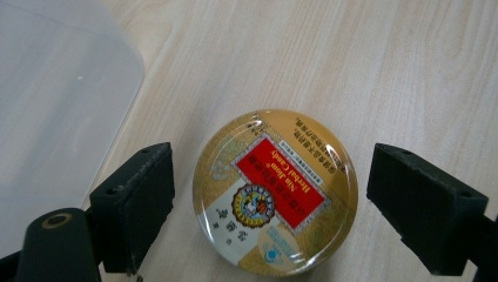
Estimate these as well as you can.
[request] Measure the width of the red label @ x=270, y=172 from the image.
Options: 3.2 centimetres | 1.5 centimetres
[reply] 1.5 centimetres
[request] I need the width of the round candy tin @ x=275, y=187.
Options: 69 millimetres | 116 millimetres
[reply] 69 millimetres
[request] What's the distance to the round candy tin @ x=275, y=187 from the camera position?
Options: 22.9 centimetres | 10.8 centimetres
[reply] 10.8 centimetres
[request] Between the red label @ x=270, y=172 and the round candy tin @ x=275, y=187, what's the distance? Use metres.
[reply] 0.007 metres
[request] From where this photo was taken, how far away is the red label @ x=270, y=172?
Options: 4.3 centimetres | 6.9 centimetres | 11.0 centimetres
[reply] 11.0 centimetres
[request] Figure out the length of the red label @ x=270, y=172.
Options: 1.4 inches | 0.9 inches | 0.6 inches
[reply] 1.4 inches
